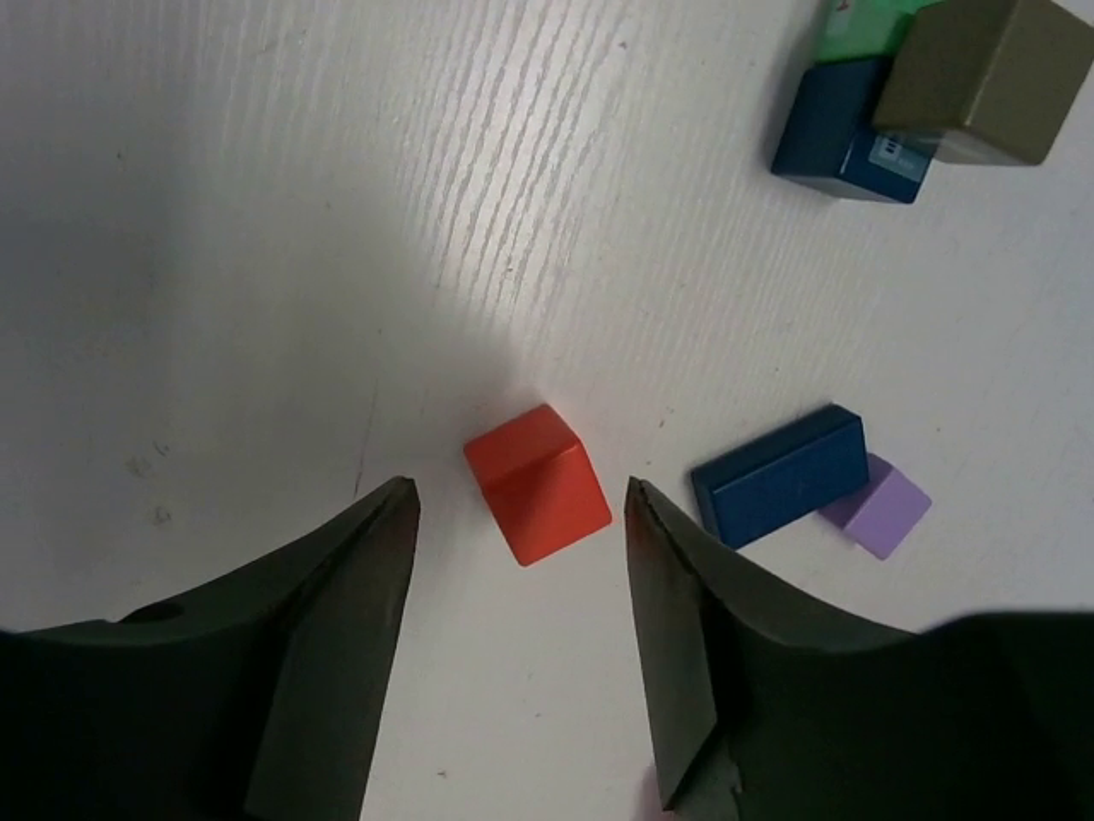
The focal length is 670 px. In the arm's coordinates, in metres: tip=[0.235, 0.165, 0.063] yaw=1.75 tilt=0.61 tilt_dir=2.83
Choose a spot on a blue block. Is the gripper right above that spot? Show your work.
Blue block: pixel (804, 466)
Going straight down, the gripper lands at: (468, 414)
Offset right in the picture ≈ 0.110 m
Offset up in the picture ≈ -0.024 m
Picture right, in the arm's axes = (cos(yaw), sin(yaw)) = (cos(1.75), sin(1.75)) = (-0.178, 0.984)
Picture up, in the arm's axes = (-sin(yaw), cos(yaw)) = (-0.984, -0.178)
Move = offset right × picture right + offset up × picture up = 0.110 × (-0.178, 0.984) + (-0.024) × (-0.984, -0.178) = (0.004, 0.113) m
Goal = tip + move = (0.235, 0.165) + (0.004, 0.113) = (0.239, 0.278) m
Distance to move = √(0.004² + 0.113²) = 0.113 m
Lined up (within 0.02 m)? 0.113 ≥ 0.02, so no
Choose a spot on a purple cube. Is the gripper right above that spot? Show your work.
Purple cube: pixel (879, 513)
Going straight down, the gripper lands at: (468, 414)
Offset right in the picture ≈ 0.147 m
Offset up in the picture ≈ -0.048 m
Picture right, in the arm's axes = (cos(yaw), sin(yaw)) = (cos(1.75), sin(1.75)) = (-0.178, 0.984)
Picture up, in the arm's axes = (-sin(yaw), cos(yaw)) = (-0.984, -0.178)
Move = offset right × picture right + offset up × picture up = 0.147 × (-0.178, 0.984) + (-0.048) × (-0.984, -0.178) = (0.021, 0.153) m
Goal = tip + move = (0.235, 0.165) + (0.021, 0.153) = (0.256, 0.318) m
Distance to move = √(0.021² + 0.153²) = 0.154 m
Lined up (within 0.02 m)? 0.154 ≥ 0.02, so no
